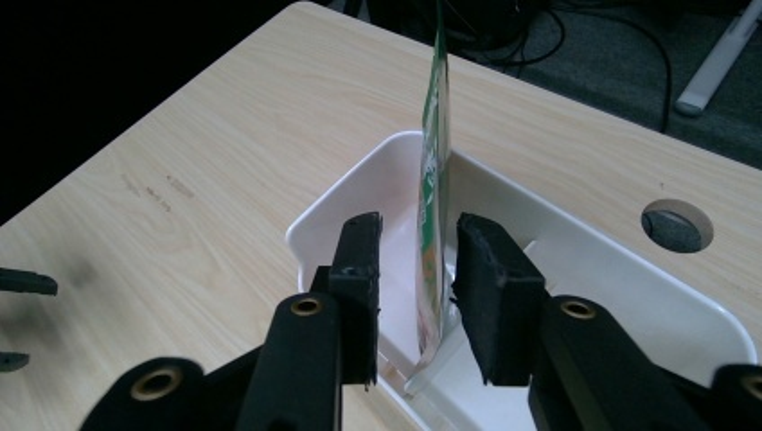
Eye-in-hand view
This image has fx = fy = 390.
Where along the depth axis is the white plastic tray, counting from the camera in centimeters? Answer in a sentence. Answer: The white plastic tray has a depth from the camera of 21.4 cm.
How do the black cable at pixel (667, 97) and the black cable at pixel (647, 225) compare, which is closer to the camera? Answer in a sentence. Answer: Comparing the black cable at pixel (667, 97) and the black cable at pixel (647, 225), the smaller distance from the camera belongs to the black cable at pixel (647, 225).
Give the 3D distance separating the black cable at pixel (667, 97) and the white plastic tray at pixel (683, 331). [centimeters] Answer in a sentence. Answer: From the black cable at pixel (667, 97) to the white plastic tray at pixel (683, 331) it is 131.1 cm.
